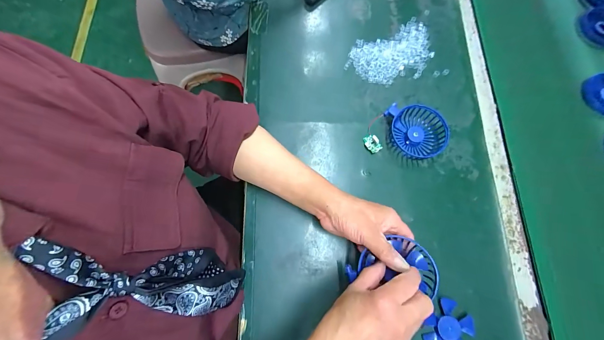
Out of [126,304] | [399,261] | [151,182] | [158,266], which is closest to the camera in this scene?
[126,304]

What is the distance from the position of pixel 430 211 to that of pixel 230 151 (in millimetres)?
320

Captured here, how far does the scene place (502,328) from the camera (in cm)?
36.5

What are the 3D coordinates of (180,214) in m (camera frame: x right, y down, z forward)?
(-0.131, 0.048, 0.276)

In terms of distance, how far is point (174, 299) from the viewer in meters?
0.242

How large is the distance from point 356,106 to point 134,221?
1.215 feet

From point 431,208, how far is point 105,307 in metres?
0.413

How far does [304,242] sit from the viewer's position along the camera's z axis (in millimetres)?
392

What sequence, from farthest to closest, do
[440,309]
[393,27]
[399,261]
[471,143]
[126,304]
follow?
[393,27]
[471,143]
[440,309]
[399,261]
[126,304]

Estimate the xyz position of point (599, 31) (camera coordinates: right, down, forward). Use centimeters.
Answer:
(59.6, -27.6, 51.3)

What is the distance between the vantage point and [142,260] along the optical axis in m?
0.237

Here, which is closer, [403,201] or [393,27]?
[403,201]

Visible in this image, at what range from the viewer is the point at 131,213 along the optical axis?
0.772 ft

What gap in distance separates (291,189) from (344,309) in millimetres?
154

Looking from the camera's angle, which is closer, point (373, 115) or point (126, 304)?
point (126, 304)

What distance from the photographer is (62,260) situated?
16.7cm

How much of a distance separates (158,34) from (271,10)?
39.0cm

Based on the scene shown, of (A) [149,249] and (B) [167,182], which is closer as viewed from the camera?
(A) [149,249]

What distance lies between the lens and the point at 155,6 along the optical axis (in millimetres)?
673

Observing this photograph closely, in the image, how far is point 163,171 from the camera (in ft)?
0.883

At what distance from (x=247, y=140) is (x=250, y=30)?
254 mm

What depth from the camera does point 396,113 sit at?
42.6cm

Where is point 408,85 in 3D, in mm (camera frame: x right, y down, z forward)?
(193, -154, 464)
